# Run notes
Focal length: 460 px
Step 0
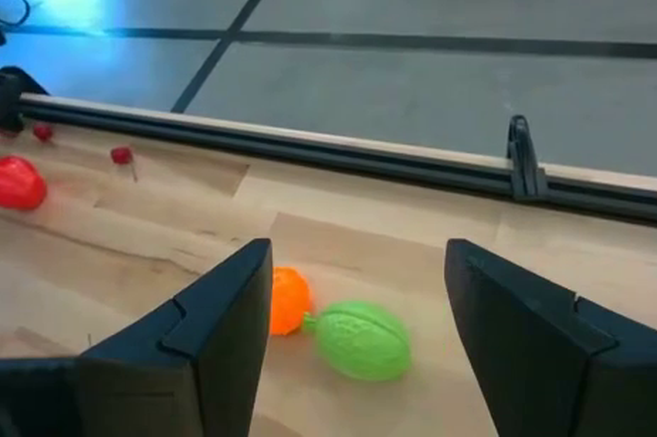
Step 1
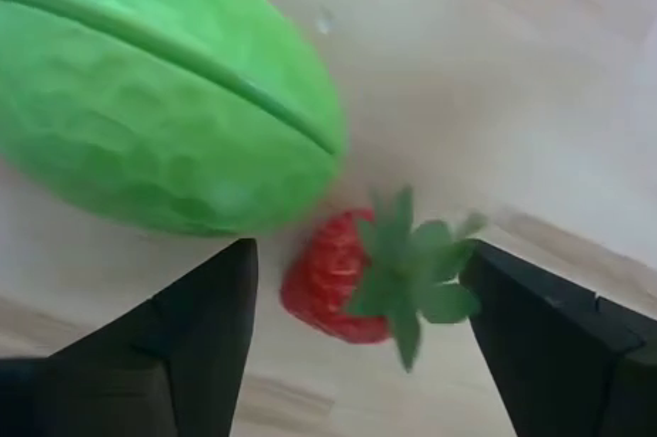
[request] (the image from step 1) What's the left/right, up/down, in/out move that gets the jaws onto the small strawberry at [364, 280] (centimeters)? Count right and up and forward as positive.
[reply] -0.1, -0.9, 0.5
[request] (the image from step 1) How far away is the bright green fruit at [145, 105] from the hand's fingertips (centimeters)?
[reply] 6.3
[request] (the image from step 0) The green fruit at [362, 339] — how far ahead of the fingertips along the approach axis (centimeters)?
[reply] 15.3
